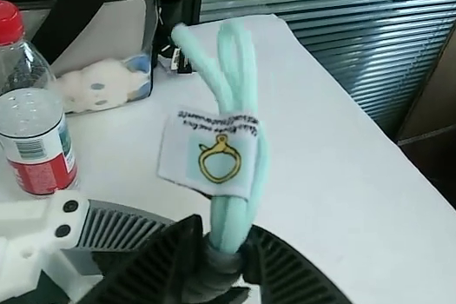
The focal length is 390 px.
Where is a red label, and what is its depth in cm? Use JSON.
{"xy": [42, 178], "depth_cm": 37.4}
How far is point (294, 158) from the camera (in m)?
0.520
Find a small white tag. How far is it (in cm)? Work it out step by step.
Location: (208, 156)
Edges: (204, 193), (211, 114)
Apparent size = √((211 − 204)² + (193 − 114)²) = 79 px
Real size ≈ 2.4 cm
Depth = focal length × real size ÷ apparent size = 390 × 2.4 ÷ 79 = 11.8 cm
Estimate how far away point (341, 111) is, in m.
0.591
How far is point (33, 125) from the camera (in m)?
0.333
